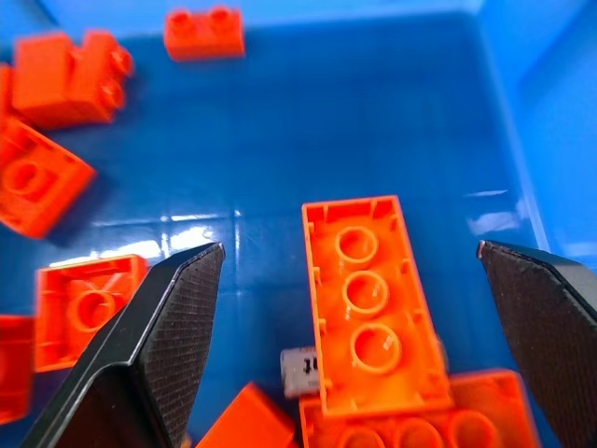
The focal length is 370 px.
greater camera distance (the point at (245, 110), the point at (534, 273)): the point at (245, 110)
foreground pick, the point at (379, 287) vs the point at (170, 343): the point at (170, 343)
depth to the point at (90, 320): 12.5 centimeters
